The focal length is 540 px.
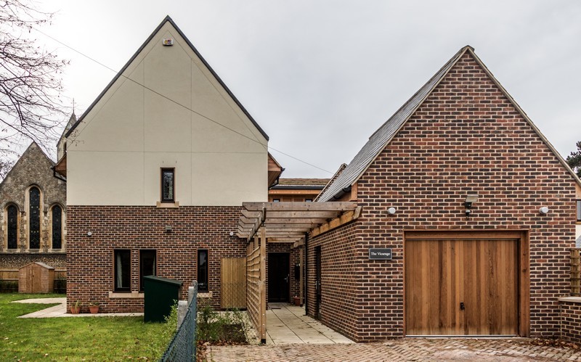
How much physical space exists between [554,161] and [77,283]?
608 inches

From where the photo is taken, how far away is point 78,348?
37.3 feet

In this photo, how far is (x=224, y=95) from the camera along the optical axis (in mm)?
19328

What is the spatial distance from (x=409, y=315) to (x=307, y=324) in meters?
4.15

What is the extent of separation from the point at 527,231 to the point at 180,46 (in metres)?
13.3

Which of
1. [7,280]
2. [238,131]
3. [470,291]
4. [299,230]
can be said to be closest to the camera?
[470,291]

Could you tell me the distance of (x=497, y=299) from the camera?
1115cm

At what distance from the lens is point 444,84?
11500mm

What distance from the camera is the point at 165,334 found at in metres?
9.60

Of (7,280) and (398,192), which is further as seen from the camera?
(7,280)

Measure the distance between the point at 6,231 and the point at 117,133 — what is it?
74.3 feet

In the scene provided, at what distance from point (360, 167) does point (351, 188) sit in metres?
1.03

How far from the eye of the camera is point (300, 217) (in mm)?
12031

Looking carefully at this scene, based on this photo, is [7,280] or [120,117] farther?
[7,280]

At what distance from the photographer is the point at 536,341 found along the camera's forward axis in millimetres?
10547

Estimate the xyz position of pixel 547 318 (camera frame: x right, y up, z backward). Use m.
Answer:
(5.15, -2.75, -10.90)

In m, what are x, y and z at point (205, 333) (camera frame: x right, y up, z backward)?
(-1.88, -3.37, -12.02)

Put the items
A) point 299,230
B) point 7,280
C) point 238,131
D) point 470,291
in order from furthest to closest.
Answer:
point 7,280, point 238,131, point 299,230, point 470,291

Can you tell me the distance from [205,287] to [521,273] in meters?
11.4

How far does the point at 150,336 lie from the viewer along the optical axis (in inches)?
493

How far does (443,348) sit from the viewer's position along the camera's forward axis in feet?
32.5

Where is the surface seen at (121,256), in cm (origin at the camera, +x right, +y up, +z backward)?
(-595, -266, -1919)

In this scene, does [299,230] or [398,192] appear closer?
[398,192]
